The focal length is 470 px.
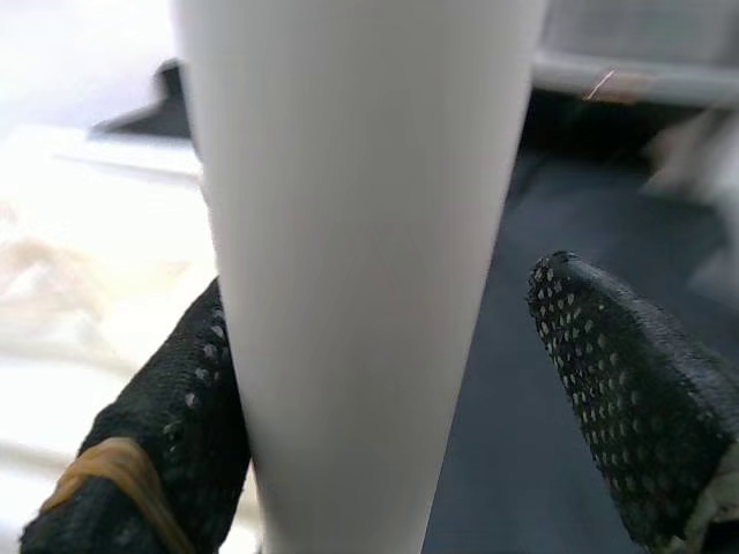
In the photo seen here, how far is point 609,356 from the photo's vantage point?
0.071m

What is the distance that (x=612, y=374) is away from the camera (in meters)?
0.070

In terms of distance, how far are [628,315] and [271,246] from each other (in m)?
0.054

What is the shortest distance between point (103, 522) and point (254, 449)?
0.90 inches

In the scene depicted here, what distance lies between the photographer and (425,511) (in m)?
0.085

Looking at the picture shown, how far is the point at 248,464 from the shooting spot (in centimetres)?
7.1

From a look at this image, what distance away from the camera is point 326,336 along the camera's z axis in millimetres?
52

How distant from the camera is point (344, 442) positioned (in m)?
0.060

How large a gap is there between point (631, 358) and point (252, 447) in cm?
5.6

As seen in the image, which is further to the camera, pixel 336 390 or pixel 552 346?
pixel 552 346

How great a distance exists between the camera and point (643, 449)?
0.063 metres

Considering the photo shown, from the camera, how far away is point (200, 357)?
6.2 centimetres

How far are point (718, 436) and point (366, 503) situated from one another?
0.046 meters

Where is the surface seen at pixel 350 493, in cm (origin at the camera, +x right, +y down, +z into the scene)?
(-0.2, 3.1, 6.7)

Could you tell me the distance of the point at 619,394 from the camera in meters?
0.068

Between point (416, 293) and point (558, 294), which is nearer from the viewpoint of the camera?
point (416, 293)

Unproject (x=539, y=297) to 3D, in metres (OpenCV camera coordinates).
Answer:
(0.035, 0.005, 0.095)

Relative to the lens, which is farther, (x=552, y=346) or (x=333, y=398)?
(x=552, y=346)

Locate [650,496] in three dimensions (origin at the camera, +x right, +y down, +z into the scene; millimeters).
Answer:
(38, 30, 63)

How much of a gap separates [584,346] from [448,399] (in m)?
0.028

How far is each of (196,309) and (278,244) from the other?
0.029m
